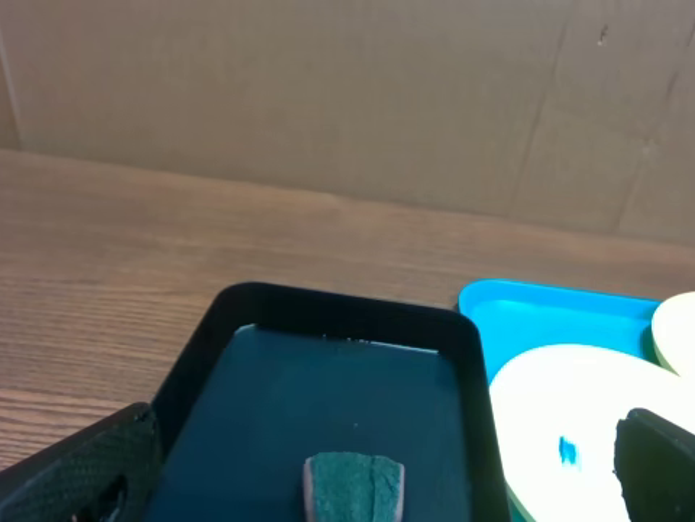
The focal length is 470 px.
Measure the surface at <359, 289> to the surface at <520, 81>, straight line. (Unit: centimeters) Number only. 31.6
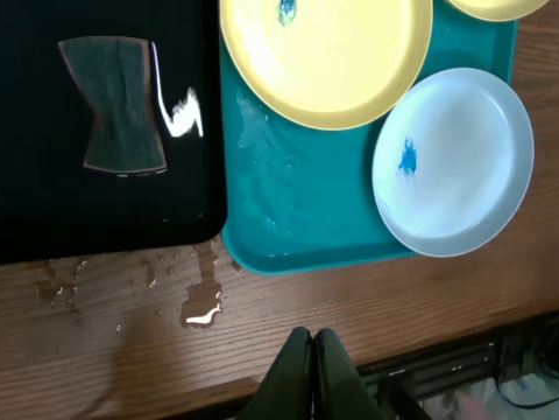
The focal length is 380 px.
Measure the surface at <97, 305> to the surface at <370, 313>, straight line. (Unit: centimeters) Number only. 26.4
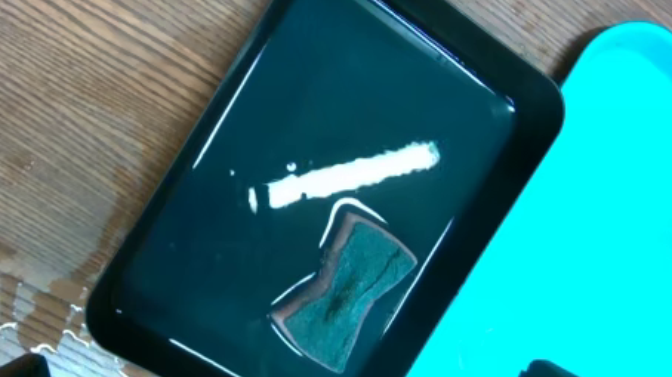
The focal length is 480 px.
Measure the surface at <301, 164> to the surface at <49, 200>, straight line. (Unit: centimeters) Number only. 15.6
